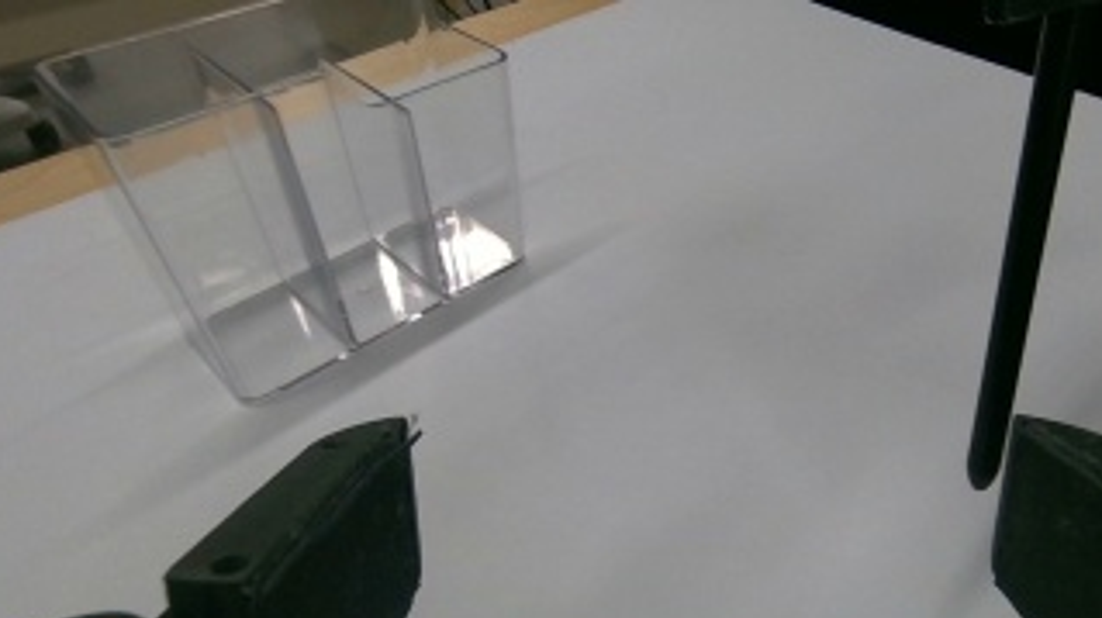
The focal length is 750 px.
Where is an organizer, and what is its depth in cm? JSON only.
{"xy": [295, 122], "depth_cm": 21.5}
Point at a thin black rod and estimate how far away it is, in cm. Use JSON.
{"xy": [1058, 53], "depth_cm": 12.9}
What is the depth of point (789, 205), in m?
0.352
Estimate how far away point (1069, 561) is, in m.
0.081
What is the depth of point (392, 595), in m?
0.087
